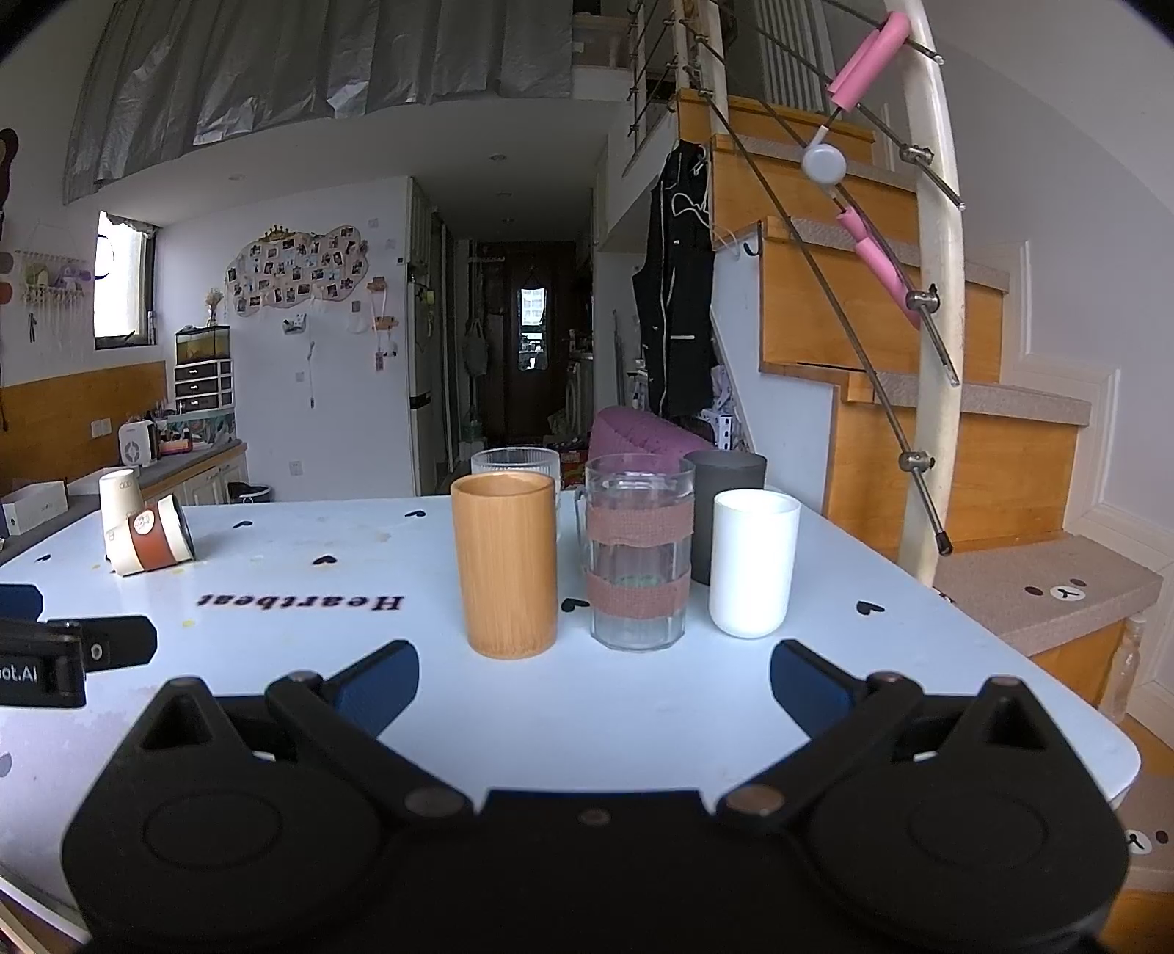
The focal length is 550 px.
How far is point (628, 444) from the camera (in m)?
1.239
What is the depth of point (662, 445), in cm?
106.2
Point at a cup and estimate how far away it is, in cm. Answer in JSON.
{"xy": [503, 511], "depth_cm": 33.9}
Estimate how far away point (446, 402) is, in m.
3.880
